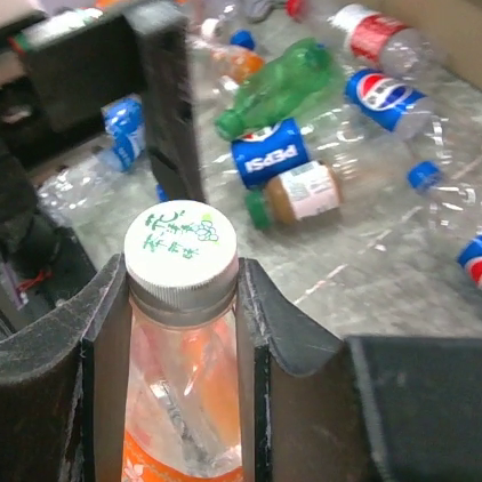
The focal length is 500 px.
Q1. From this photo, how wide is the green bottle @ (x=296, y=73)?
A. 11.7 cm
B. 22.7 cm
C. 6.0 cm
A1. C.

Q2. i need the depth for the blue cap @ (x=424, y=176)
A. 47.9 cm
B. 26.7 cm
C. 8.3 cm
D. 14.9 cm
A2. A.

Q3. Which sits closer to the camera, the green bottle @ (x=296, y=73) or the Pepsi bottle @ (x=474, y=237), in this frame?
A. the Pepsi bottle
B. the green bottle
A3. A.

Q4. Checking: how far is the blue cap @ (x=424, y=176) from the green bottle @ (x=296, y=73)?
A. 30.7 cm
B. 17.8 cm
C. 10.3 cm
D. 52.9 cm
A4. B.

